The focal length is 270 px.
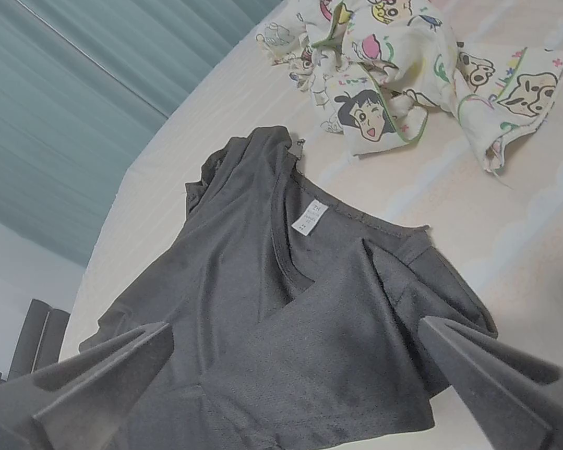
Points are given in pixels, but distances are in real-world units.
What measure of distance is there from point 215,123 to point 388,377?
592 millimetres

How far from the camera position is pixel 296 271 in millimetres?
217

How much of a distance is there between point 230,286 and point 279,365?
12.0cm

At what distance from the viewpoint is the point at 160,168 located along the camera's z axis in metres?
0.77

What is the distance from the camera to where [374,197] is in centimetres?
20.2

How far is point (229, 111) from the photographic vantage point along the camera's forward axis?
565mm

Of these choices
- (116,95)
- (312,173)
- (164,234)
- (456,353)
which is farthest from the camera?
(116,95)

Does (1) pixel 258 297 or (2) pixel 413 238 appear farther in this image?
(1) pixel 258 297

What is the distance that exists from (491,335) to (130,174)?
148.0cm

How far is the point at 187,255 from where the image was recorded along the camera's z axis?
1.123 ft

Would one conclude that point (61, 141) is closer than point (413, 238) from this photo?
No

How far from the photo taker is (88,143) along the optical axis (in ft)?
5.04

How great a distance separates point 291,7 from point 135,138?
5.502 ft

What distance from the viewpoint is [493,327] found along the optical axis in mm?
110

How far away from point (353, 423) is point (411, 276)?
0.08 metres

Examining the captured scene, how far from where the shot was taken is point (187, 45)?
4.238 feet

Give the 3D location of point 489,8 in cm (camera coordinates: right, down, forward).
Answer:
(22.4, -22.4, 18.4)

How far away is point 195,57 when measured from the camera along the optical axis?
1.35m

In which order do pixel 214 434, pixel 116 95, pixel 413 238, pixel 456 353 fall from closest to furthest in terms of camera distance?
pixel 456 353, pixel 413 238, pixel 214 434, pixel 116 95

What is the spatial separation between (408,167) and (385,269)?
0.09m

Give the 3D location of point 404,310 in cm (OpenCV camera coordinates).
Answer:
(6.5, 4.7, 13.5)

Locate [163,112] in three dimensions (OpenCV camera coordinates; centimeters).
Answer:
(-75.1, -68.9, 153.2)

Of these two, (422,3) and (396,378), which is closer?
(396,378)
